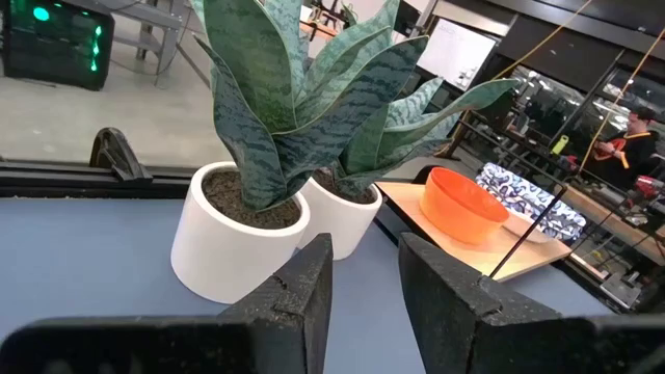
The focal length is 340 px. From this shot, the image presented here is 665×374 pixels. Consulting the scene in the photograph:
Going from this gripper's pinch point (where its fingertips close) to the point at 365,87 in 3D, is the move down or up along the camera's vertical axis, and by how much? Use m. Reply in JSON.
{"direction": "up", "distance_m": 0.068}

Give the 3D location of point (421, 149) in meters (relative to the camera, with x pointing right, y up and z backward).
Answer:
(0.073, 0.035, -0.286)

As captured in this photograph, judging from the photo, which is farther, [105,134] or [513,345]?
[105,134]

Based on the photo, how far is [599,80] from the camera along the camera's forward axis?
2.430 meters

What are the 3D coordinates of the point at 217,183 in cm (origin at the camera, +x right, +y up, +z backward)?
(-8.8, 0.5, -25.1)

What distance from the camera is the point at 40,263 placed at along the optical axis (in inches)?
8.50

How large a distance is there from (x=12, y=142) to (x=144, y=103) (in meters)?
0.781

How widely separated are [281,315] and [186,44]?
3.369 metres

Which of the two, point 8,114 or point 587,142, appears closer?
point 8,114

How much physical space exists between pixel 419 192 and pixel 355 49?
32.7cm

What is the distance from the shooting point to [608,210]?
1.312 m

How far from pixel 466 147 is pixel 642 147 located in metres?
1.190

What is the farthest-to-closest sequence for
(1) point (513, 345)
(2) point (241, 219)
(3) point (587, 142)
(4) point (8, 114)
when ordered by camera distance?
(3) point (587, 142) → (4) point (8, 114) → (2) point (241, 219) → (1) point (513, 345)

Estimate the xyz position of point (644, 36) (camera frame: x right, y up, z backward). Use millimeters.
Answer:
(2085, 1033, -2249)

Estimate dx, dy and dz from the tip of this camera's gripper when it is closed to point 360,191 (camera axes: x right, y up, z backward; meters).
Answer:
(0.014, 0.017, -0.224)

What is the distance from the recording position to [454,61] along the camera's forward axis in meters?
3.073

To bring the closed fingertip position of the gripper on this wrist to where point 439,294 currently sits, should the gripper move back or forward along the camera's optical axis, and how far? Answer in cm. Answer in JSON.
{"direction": "back", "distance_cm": 3.5}

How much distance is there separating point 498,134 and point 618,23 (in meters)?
1.049

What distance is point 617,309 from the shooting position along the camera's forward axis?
53.6cm

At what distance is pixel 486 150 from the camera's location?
2.891 metres

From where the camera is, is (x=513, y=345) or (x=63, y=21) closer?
(x=513, y=345)

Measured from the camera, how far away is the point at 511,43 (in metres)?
2.804

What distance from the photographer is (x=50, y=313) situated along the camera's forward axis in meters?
0.194

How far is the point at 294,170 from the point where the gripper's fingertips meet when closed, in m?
0.121

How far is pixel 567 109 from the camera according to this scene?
8.458 ft

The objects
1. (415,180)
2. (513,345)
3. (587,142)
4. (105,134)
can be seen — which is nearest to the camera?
(513,345)

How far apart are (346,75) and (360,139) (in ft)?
0.283
